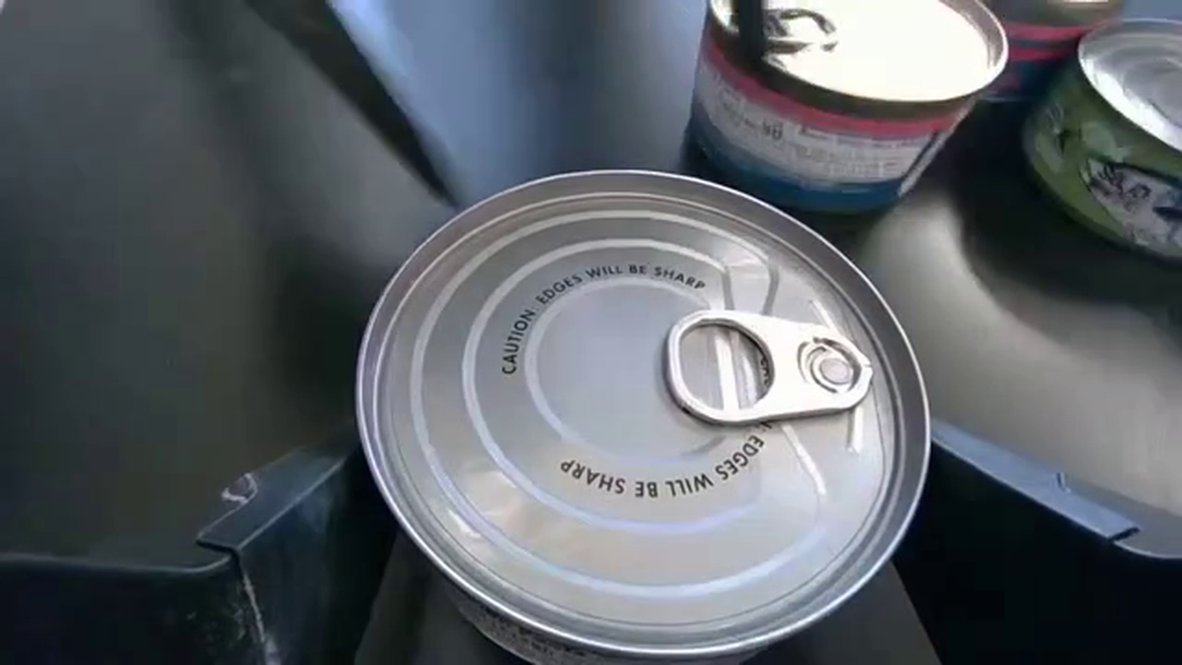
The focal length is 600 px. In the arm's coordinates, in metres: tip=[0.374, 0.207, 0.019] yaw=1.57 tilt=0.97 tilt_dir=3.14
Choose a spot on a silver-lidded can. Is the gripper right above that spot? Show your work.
Silver-lidded can: pixel (643, 416)
Going straight down, the gripper lands at: (645, 435)
Error right in the image ≈ -0.002 m
Error up in the image ≈ -0.007 m (measured parallel to the ground, though from here the point appears above the landing spot)
Image right, in the arm's axes = (cos(yaw), sin(yaw)) = (cos(1.57), sin(1.57)) = (0.001, 1.000)
Image up, in the arm's axes = (-sin(yaw), cos(yaw)) = (-1.000, 0.001)
Move = error right × image right + error up × image up = -0.002 × (0.001, 1.000) + (-0.007) × (-1.000, 0.001) = (0.007, -0.002) m
Goal = tip + move = (0.374, 0.207) + (0.007, -0.002) = (0.381, 0.205) m
Length of the move = √(0.007² + (-0.002)²) = 0.007 m
Lined up (within 0.02 m)? 0.007 < 0.02, so yes
